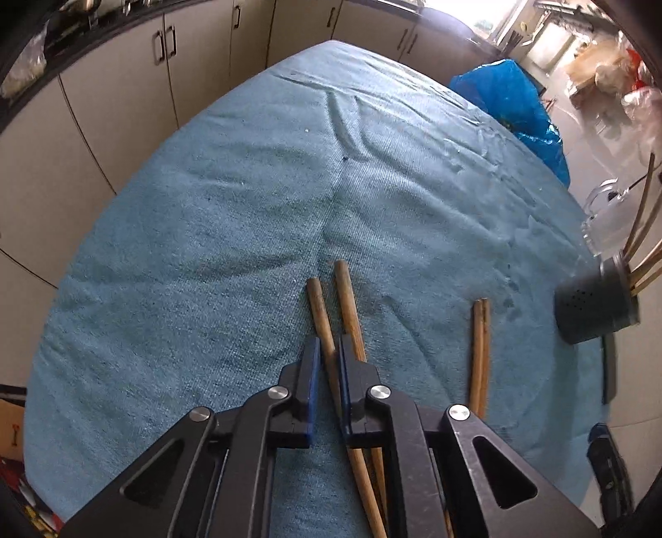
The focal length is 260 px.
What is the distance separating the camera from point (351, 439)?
6.6 centimetres

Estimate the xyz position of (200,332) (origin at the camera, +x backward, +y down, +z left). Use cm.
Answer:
(-11.5, 2.8, 6.5)

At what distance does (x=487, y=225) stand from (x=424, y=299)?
0.115 m

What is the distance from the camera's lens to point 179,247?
0.126 meters

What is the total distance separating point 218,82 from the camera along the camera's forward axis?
2.787 feet

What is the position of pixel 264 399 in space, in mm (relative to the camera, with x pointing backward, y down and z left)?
(-74, 40, 21)

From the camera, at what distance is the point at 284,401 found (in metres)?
0.074

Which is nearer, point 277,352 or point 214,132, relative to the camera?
point 277,352

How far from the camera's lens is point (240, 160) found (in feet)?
0.519

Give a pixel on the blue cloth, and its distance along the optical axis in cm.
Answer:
[207, 248], 13.1 cm

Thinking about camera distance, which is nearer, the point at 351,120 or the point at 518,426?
the point at 518,426

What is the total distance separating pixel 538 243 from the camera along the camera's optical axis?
220 millimetres

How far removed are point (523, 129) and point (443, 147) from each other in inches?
23.66

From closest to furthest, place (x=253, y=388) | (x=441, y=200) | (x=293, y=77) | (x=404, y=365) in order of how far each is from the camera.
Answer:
(x=253, y=388) → (x=404, y=365) → (x=441, y=200) → (x=293, y=77)

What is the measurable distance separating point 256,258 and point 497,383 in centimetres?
18.7

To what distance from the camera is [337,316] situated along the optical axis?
0.137 m

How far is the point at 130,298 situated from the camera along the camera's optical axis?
0.358ft

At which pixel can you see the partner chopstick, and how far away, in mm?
[346,298], 137 mm
